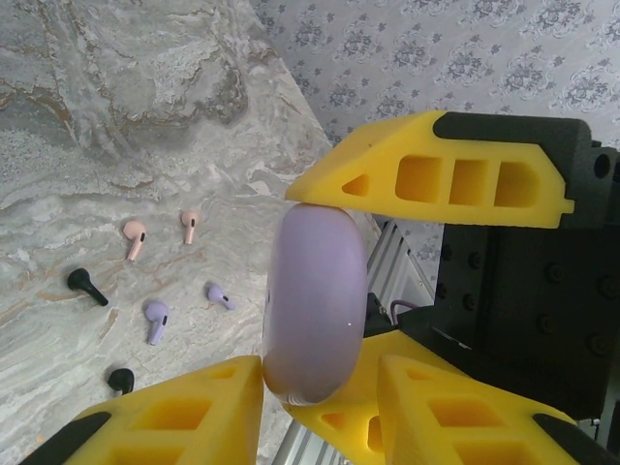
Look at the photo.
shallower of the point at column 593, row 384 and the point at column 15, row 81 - The point at column 593, row 384.
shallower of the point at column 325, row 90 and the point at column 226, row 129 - The point at column 226, row 129.
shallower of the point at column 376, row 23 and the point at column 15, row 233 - The point at column 15, row 233.
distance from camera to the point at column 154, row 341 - 29.6 centimeters.
